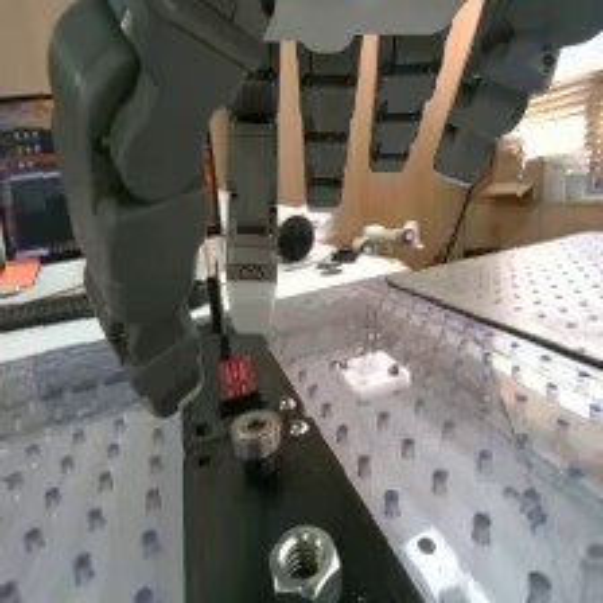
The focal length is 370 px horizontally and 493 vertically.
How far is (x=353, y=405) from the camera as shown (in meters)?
0.225

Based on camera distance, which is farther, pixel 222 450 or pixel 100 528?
pixel 222 450

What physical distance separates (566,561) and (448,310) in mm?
244

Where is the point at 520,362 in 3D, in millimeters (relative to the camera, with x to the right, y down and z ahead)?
(147, 32, 250)

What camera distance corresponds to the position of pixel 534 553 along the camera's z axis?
12.8cm

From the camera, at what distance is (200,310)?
0.727 meters

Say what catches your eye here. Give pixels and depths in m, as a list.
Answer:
- bearing (257, 437): 0.162 m
- white block (375, 375): 0.241 m
- red block (238, 378): 0.223 m
- dark bar (224, 539): 0.137 m
- hex nut (305, 563): 0.108 m

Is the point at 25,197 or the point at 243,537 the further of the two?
the point at 25,197

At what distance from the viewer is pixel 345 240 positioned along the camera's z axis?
2850mm

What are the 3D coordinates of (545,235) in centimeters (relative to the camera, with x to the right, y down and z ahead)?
(173.2, -35.2, 264.4)

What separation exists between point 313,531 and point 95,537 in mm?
106

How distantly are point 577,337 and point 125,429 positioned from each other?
1.057 ft

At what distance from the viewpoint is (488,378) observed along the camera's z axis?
23.5 centimetres

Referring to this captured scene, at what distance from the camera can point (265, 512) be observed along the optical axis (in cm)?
14.7

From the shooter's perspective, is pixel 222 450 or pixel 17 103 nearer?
pixel 222 450

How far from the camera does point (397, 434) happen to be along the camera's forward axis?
0.641 feet

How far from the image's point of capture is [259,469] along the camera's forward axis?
16.5 cm
